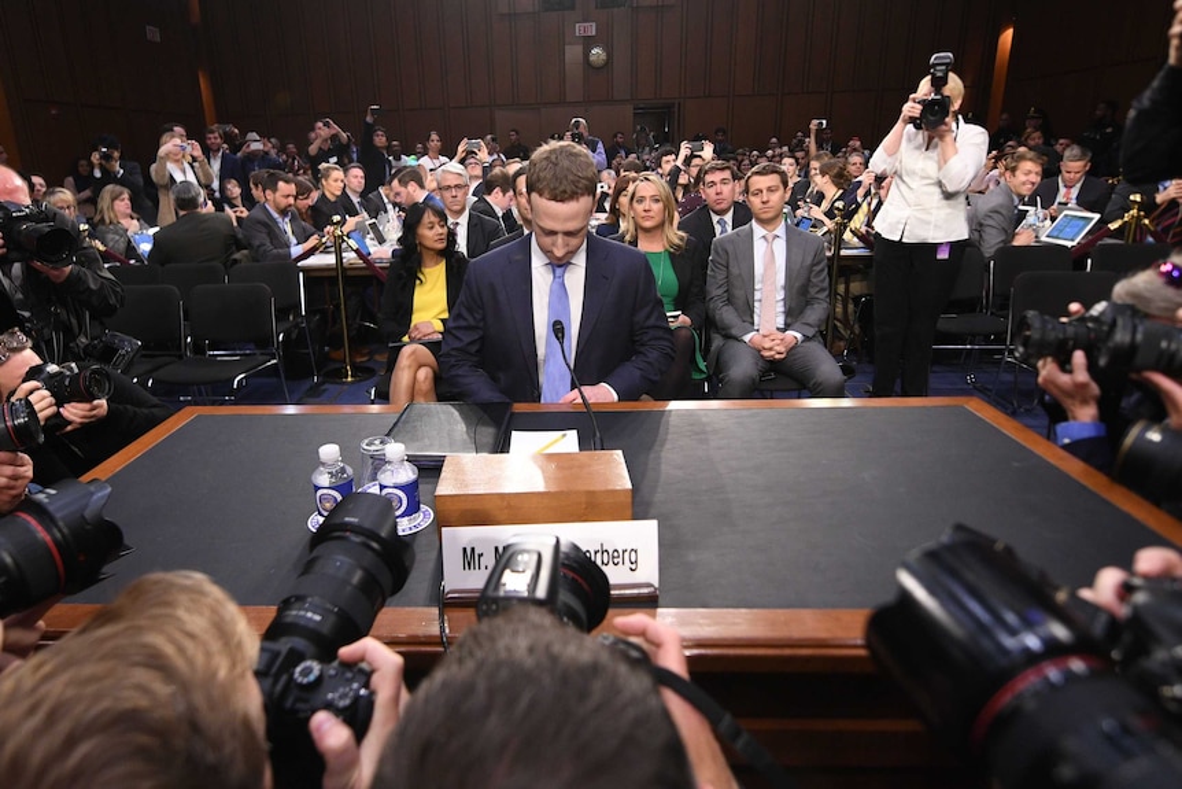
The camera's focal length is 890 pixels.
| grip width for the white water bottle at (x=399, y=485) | 0.2 feet. |
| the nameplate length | 1.1 feet. |
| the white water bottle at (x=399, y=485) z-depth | 5.3 feet. |
